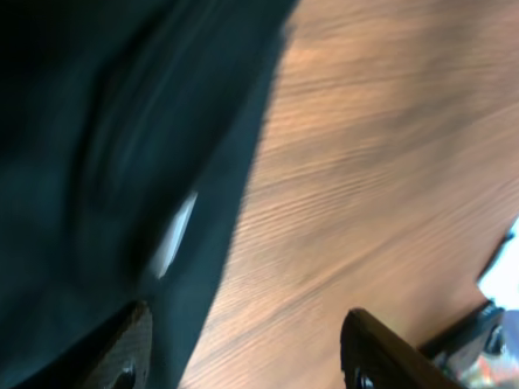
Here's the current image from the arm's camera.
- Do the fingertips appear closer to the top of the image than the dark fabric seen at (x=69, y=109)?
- no
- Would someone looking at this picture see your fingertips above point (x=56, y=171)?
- no
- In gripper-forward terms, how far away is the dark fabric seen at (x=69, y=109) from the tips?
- 7.0cm
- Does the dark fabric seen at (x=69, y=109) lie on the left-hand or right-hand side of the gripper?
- left
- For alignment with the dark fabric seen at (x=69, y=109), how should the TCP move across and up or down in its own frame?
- left: 6.7cm; up: 3.6cm
